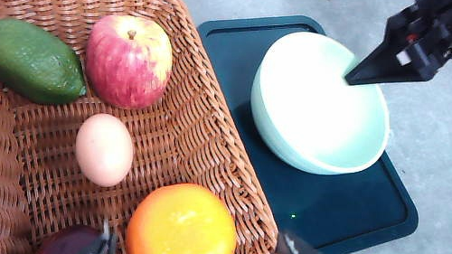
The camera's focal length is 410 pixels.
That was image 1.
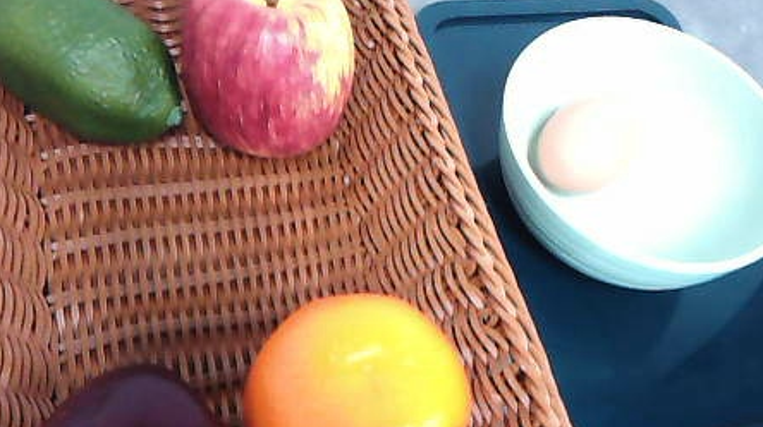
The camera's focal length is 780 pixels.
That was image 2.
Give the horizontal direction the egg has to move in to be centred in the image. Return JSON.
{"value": "left"}

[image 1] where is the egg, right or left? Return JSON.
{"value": "left"}

